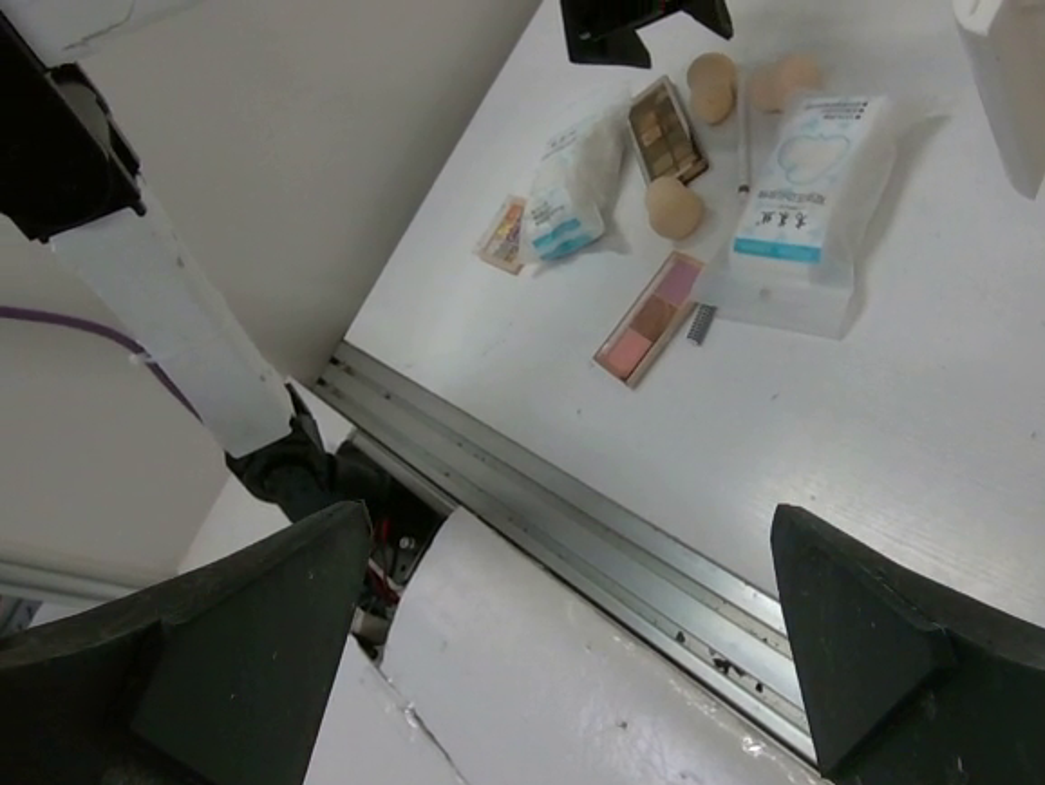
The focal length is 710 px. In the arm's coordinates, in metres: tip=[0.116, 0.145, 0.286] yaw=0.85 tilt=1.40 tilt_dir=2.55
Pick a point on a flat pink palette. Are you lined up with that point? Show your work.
Flat pink palette: pixel (651, 317)
Spot straight below the gripper: (924, 682)
Error right in the picture ≈ -0.139 m
Error up in the picture ≈ 0.273 m
Picture right, in the arm's axes = (cos(yaw), sin(yaw)) = (cos(0.85), sin(0.85)) = (0.660, 0.751)
Picture up, in the arm's axes = (-sin(yaw), cos(yaw)) = (-0.751, 0.660)
Move = error right × picture right + error up × picture up = -0.139 × (0.660, 0.751) + 0.273 × (-0.751, 0.660) = (-0.297, 0.076) m
New position = tip + move = (0.116, 0.145) + (-0.297, 0.076) = (-0.181, 0.221) m
Distance to move = √((-0.297)² + 0.076²) = 0.307 m
Lined up (within 0.02 m)? 0.307 ≥ 0.02, so no
